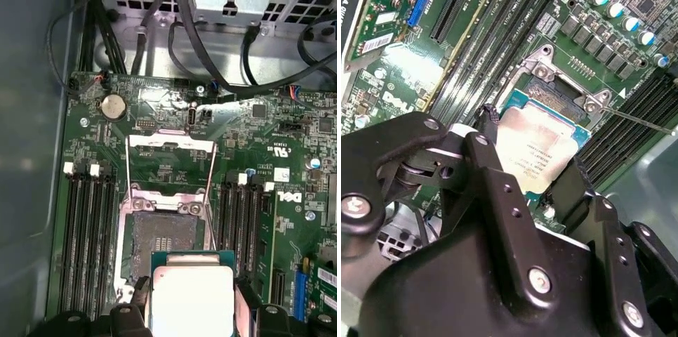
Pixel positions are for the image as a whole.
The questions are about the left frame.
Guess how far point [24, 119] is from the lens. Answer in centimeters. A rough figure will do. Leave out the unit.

18

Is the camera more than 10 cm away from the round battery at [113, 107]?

yes

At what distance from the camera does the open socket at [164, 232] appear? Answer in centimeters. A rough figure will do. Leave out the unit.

23

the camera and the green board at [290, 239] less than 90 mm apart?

no

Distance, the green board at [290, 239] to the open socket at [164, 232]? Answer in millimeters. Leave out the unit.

106

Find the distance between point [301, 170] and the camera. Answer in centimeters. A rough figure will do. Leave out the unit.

23

